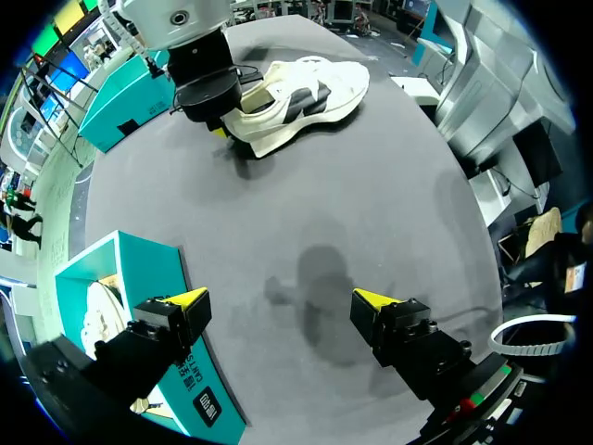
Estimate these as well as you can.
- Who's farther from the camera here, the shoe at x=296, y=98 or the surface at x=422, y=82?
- the surface at x=422, y=82
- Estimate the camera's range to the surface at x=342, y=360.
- 24.3 centimetres
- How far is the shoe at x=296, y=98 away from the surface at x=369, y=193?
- 19.7 centimetres
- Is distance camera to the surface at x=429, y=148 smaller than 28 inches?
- yes
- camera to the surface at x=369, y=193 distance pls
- 30.9 centimetres
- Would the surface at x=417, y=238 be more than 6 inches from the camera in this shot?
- yes
